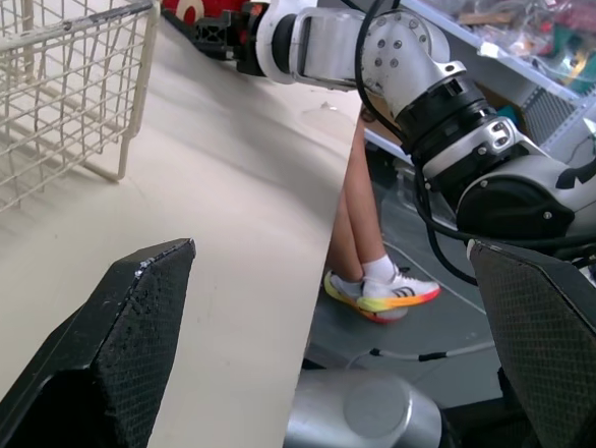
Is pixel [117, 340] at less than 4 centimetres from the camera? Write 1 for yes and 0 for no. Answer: 0
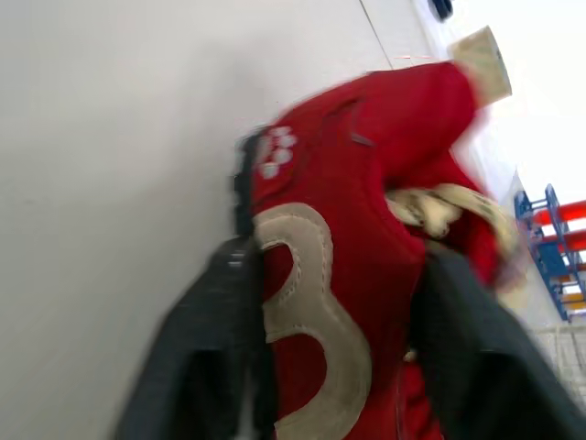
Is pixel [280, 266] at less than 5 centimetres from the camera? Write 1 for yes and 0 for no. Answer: 0
